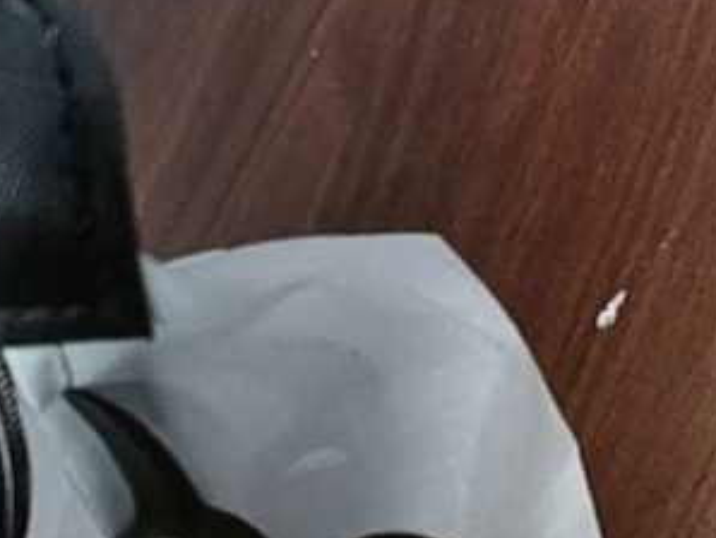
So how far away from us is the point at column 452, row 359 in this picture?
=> 177 millimetres
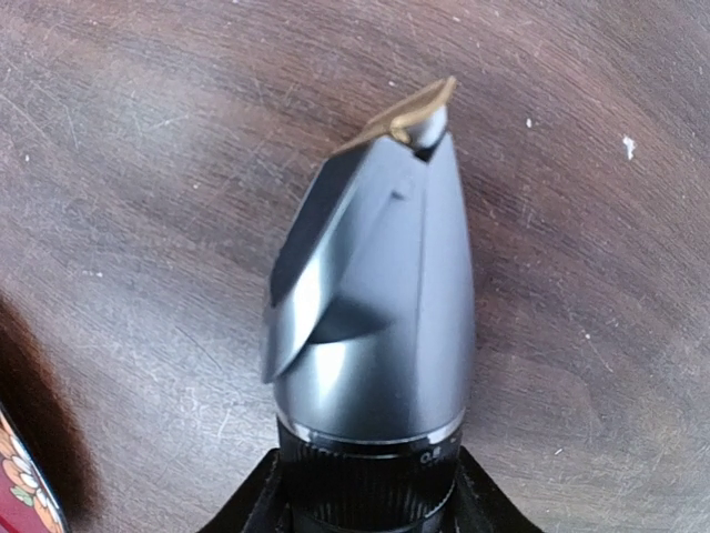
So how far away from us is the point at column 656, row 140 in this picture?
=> 81 millimetres
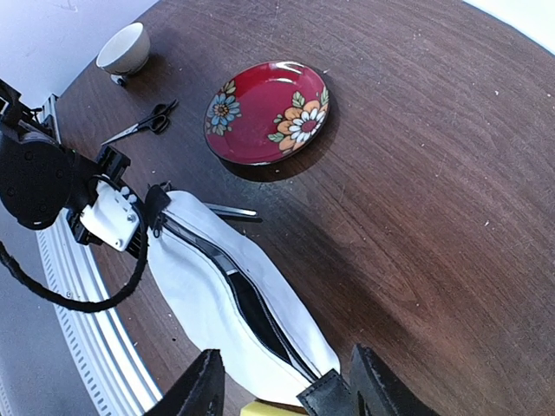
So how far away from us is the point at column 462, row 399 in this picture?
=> 195 millimetres
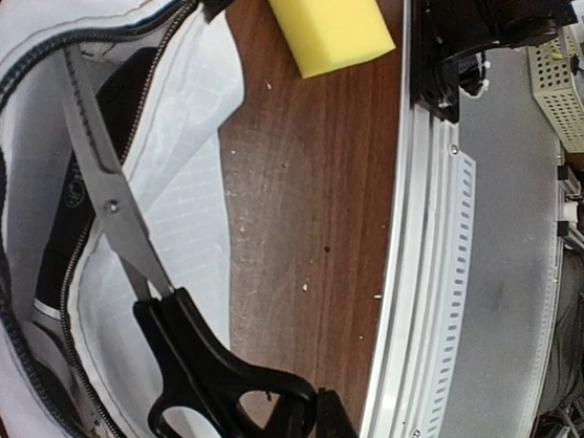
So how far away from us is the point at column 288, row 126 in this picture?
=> 212 millimetres
